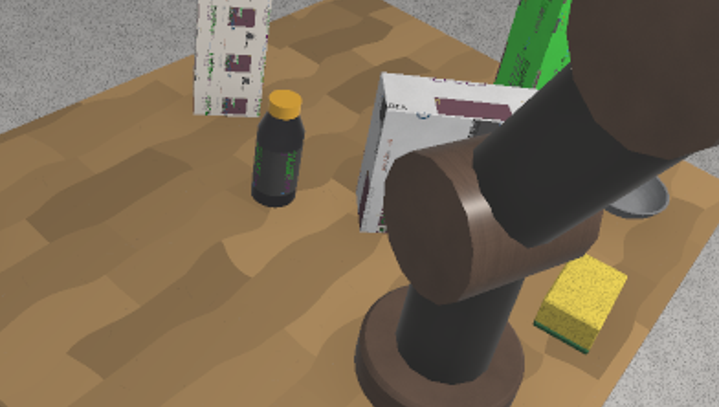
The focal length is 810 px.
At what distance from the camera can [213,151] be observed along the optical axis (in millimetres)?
864

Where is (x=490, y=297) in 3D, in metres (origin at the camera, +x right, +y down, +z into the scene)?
(0.094, 0.067, 0.578)

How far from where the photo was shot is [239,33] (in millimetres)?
844

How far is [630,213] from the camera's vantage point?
85.6 centimetres

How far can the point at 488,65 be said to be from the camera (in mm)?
1094

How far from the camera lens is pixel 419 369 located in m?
0.643

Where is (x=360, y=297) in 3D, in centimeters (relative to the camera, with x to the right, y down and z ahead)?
(0.2, 8.5, 74.3)

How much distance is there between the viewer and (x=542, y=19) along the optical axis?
35.64 inches

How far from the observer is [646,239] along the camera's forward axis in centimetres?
87.0

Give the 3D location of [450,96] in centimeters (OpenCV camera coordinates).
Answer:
(8.4, -9.9, 74.2)

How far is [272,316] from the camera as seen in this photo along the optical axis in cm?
71.2

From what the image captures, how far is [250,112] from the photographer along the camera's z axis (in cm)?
91.3
